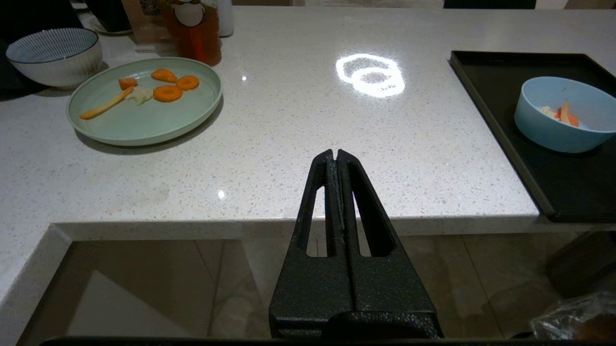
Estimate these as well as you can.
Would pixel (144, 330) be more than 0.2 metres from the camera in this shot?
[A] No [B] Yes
B
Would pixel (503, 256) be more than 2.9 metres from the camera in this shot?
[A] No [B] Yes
A
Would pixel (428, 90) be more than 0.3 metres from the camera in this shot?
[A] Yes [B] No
A
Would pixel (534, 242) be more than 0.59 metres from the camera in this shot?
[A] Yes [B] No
A
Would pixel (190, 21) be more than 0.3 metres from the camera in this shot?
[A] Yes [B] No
A
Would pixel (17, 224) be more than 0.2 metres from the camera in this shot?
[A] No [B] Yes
B
